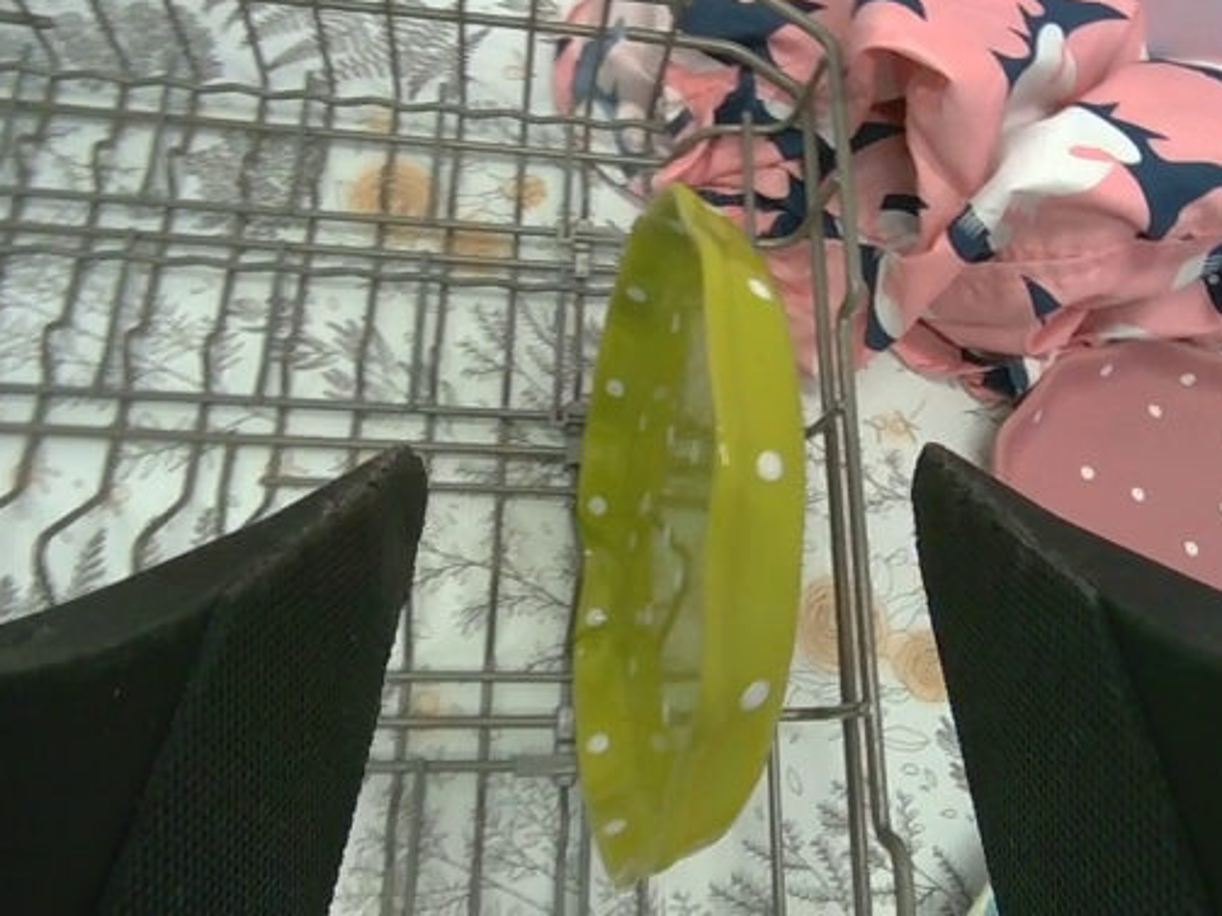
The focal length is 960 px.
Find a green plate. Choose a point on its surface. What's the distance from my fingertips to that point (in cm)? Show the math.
Where the fingertips would meet: at (665, 466), depth: about 14.9 cm
Green plate: at (669, 564), depth: about 30.5 cm
Forward = object depth - fingertip depth = 30.5 - 14.9 = 15.6 cm
Right of the fingertips: about 0.0 cm
Down from the fingertips: about 5.1 cm
Total distance = sqrt(forward^2 + right^2 + down^2) = sqrt(15.6^2 + 0.0^2 + 5.1^2) = 16.4 cm
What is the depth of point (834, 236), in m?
0.409
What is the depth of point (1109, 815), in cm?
8.1
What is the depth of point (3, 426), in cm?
34.8
